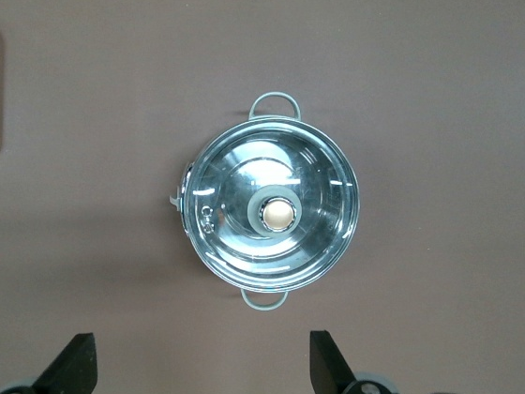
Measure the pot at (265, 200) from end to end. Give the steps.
Real size: about 24.3 cm
Edge pixels: (206, 264), (334, 144)
Size in pixels = sqrt((334 - 206)^2 + (264 - 144)^2) = 175 px
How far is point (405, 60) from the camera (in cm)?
60.7
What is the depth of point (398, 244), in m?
0.652
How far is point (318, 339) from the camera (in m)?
0.141
